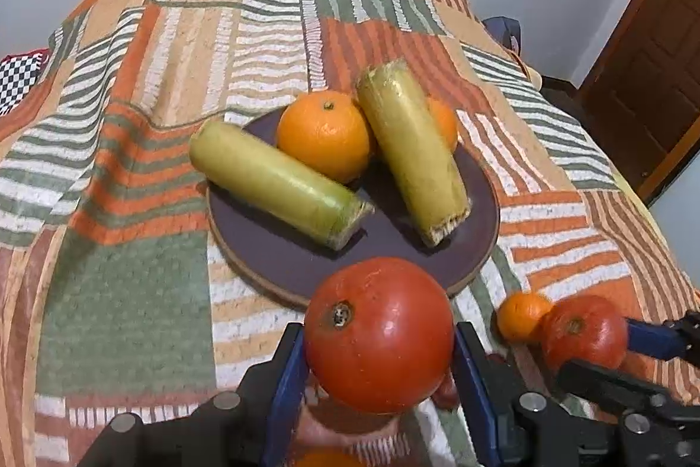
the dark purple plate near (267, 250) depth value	0.196 m.
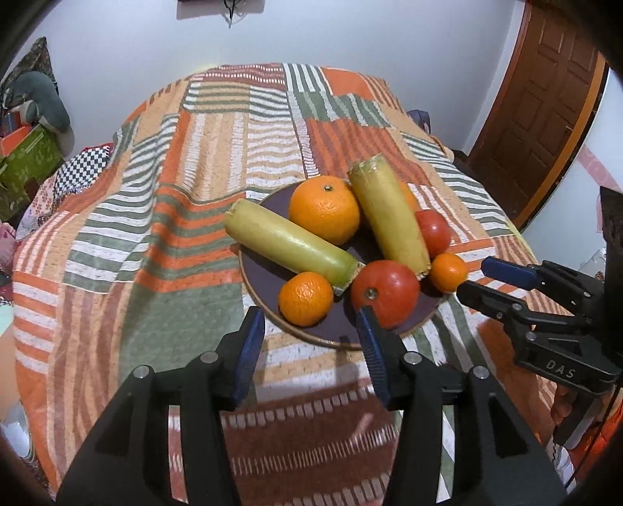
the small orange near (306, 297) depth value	0.149 m.
